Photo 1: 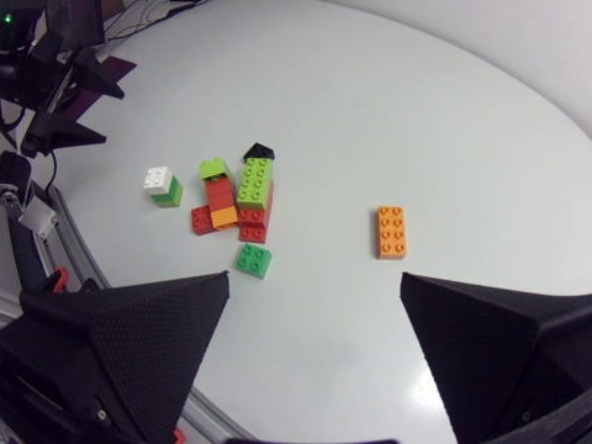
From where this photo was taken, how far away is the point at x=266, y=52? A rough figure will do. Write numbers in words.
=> Five hundred thirty-six millimetres.
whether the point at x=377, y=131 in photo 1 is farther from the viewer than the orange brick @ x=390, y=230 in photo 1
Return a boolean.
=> True
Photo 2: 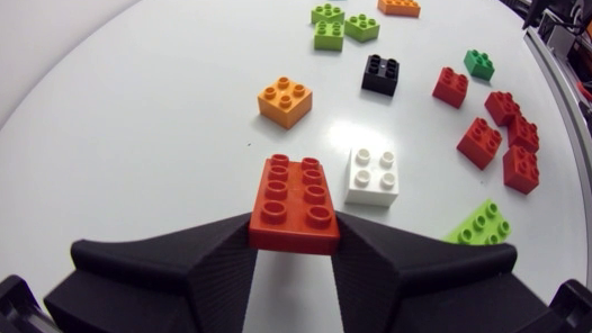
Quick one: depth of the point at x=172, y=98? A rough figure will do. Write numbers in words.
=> Two hundred twenty-three millimetres.
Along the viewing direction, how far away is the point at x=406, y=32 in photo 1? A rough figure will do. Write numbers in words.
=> Five hundred fifty-six millimetres.
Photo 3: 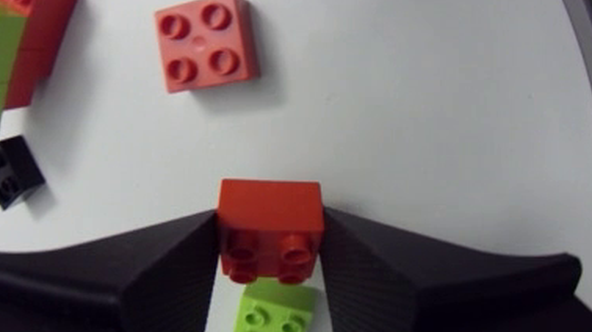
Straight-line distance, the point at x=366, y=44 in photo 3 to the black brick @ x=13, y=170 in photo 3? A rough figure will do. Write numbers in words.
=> One hundred eighty-one millimetres.
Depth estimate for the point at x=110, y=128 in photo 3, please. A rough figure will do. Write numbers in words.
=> One hundred forty-seven millimetres.
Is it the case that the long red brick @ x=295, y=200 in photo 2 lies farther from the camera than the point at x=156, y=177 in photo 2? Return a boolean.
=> False
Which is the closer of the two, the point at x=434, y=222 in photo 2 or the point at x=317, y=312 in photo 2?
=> The point at x=317, y=312 in photo 2.
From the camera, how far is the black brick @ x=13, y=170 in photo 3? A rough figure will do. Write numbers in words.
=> One hundred forty-two millimetres.
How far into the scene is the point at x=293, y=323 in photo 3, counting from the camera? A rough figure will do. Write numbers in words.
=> One hundred forty millimetres.
